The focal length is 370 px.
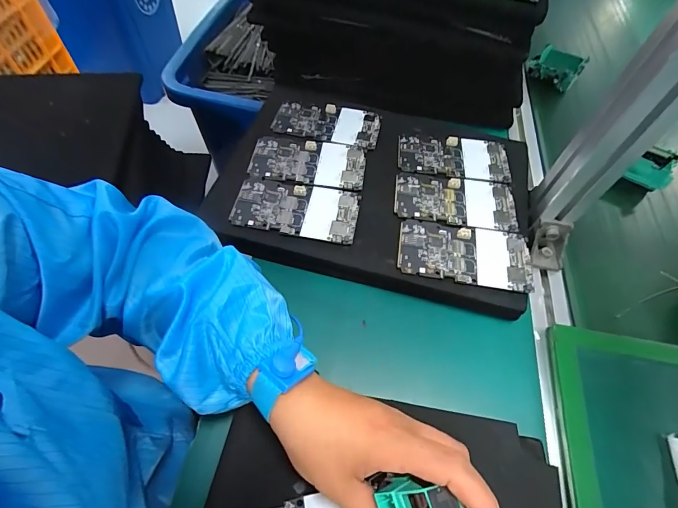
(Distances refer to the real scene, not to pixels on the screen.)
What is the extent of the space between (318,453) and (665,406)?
31.0cm

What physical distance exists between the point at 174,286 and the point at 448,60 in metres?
0.402

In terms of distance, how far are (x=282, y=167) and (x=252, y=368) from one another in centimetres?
24.4

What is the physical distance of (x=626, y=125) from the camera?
28.7cm

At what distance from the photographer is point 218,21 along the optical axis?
738 millimetres

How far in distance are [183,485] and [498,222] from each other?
14.90 inches

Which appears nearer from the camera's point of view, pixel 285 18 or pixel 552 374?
pixel 552 374

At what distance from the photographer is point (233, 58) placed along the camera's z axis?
0.729 m

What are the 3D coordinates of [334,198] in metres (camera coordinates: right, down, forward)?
(-0.005, -0.061, 0.399)

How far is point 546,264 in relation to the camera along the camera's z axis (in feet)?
1.322

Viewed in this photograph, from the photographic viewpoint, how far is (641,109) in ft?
0.895

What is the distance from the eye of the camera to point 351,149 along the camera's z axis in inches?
17.32

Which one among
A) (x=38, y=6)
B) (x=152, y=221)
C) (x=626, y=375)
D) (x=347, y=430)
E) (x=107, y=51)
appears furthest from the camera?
(x=107, y=51)

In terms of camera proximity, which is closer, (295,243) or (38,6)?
(295,243)

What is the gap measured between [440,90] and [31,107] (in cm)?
57.7

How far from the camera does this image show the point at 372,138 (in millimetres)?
452

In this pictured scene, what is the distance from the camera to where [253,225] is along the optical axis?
0.379m

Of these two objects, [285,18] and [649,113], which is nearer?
[649,113]

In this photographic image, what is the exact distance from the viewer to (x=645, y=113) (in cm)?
27.4

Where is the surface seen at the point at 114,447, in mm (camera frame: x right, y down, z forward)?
(-139, 120, 226)

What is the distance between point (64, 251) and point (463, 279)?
32.6 cm

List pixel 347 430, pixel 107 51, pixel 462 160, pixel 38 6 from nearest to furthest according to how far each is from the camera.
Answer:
pixel 347 430 < pixel 462 160 < pixel 38 6 < pixel 107 51

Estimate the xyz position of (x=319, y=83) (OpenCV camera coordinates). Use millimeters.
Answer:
(-28, -244, 521)
